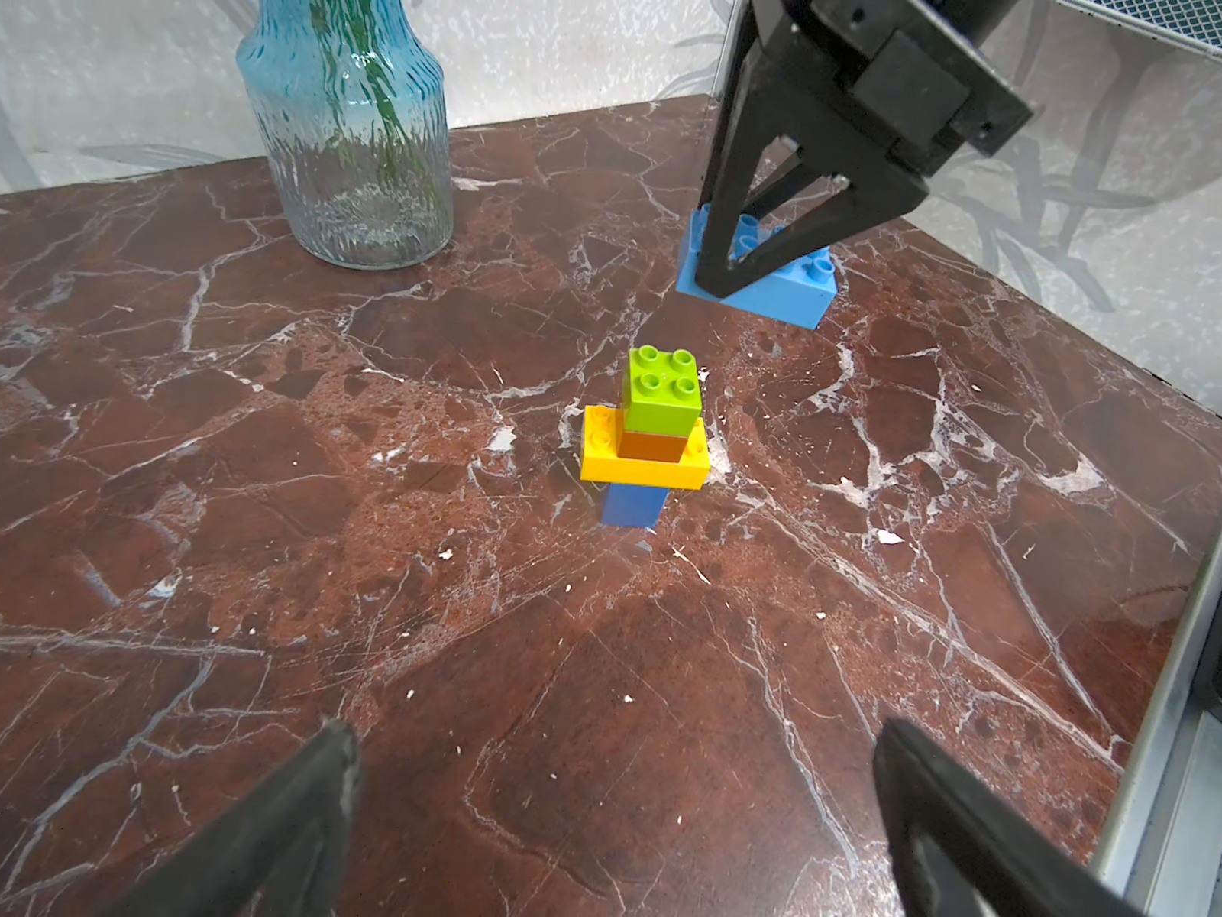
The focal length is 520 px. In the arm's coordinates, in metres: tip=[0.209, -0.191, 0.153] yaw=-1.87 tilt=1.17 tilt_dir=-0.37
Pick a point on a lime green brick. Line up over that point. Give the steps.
Lime green brick: at (661, 390)
Where the gripper would land: (556, 838)
Offset right in the picture ≈ 0.029 m
Offset up in the picture ≈ 0.146 m
Picture right, in the arm's axes = (cos(yaw), sin(yaw)) = (cos(-1.87), sin(-1.87)) = (-0.295, -0.956)
Picture up, in the arm's axes = (-sin(yaw), cos(yaw)) = (0.956, -0.295)
Move = offset right * picture right + offset up * picture up = 0.029 * (-0.295, -0.956) + 0.146 * (0.956, -0.295) = (0.131, -0.071) m
Goal = tip + move = (0.209, -0.191) + (0.131, -0.071) = (0.340, -0.262) m
Length of the move = sqrt(0.131^2 + (-0.071)^2) = 0.149 m
Lined up before the move (within 0.02 m)? 0.149 >= 0.02, so no
